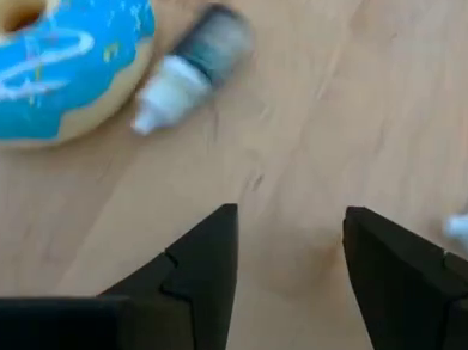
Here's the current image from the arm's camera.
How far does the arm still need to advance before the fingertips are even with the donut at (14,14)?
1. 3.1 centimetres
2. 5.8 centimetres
1.
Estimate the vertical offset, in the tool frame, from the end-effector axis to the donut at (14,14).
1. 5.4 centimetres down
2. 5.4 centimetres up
2.
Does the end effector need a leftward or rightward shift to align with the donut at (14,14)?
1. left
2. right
1.
